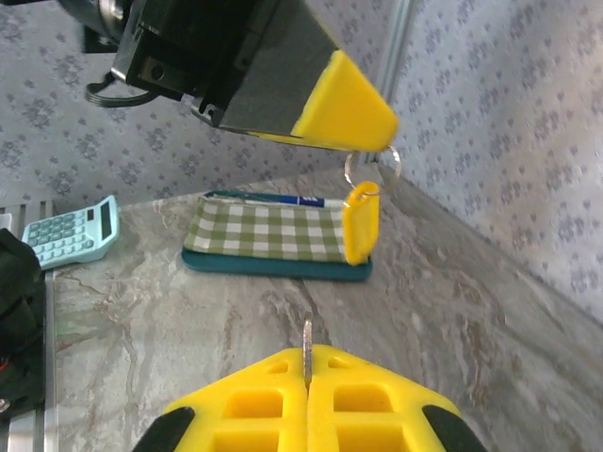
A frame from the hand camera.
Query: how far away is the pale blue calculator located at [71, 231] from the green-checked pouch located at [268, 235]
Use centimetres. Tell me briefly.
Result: Estimated: 31.2 cm.
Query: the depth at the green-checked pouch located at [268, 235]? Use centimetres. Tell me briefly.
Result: Somewhere near 64.1 cm.
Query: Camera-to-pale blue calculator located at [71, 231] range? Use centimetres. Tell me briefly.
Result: Roughly 57.5 cm from the viewpoint.
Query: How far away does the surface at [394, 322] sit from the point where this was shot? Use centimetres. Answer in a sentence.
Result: Its depth is about 52.6 cm.
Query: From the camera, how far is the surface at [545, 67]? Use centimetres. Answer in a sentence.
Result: I'd say 58.1 cm.
